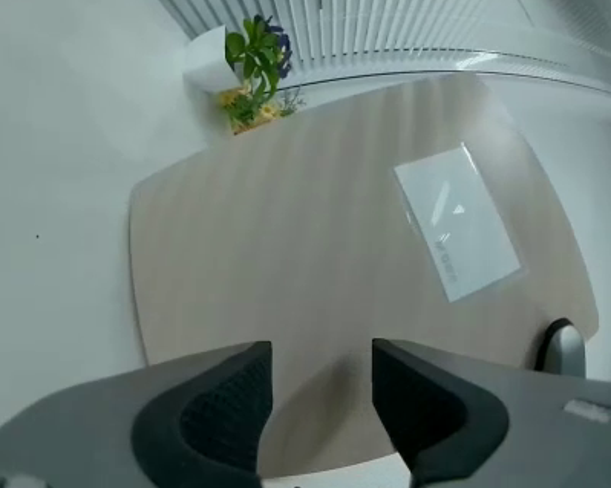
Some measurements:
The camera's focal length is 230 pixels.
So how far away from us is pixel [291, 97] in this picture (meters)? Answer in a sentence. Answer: The z-distance from the camera to pixel [291, 97] is 0.484 meters.
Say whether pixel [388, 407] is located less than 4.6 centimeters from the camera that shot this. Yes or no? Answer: no
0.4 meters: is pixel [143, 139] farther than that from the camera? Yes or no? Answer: no
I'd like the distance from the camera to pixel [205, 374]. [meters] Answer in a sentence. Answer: Pixel [205, 374] lies at roughly 0.069 meters from the camera.
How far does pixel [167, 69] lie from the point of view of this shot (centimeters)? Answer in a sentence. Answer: Measured from the camera, pixel [167, 69] is 21.8 centimeters away.
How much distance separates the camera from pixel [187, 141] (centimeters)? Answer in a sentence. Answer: Looking through the camera, pixel [187, 141] is about 26.8 centimeters away.
